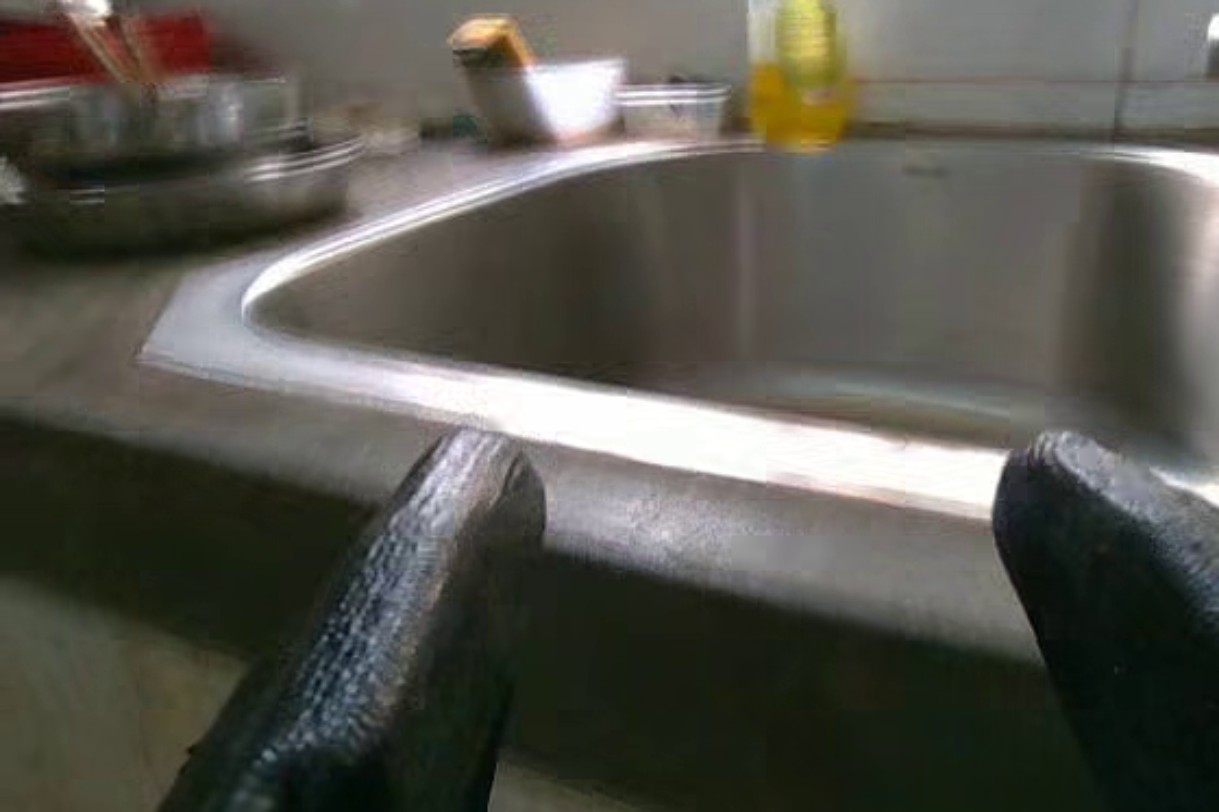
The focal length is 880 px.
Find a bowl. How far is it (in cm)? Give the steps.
Pixel: (553, 101)
Endpoints: (475, 108), (614, 99)
Size in pixels = sqrt((614 - 475)^2 + (108 - 99)^2) = 139 px
Physical size ≈ 10.7 cm
Distance = focal length * physical size / size in pixels = 880 * 10.7 / 139 = 67.7 cm
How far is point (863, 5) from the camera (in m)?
0.62
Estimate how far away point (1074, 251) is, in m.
0.56
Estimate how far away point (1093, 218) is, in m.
0.54
